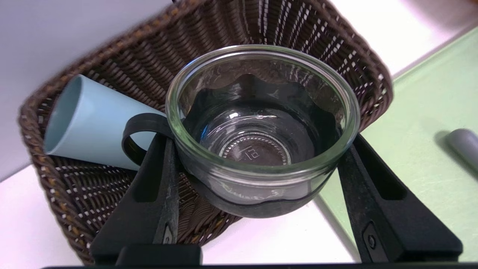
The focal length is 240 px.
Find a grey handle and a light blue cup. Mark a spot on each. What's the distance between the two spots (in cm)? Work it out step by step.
Grey handle: pixel (462, 143), depth ≈ 25.7 cm
Light blue cup: pixel (93, 123), depth ≈ 19.3 cm
Difference across the image ≈ 36.0 cm
Depth difference = 25.7 − 19.3 = 6.4 cm
Straight-line distance = √(difference across the image² + depth difference²) = √(36.0² + 6.4²) = 36.6 cm
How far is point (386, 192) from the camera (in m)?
0.09
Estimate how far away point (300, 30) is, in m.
0.26
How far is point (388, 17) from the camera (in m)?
0.33
